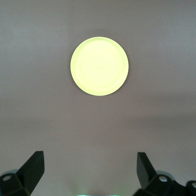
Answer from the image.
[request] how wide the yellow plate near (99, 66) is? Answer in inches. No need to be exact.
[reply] ~7 in.
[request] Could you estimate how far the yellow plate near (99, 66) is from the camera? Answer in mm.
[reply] ~517 mm.
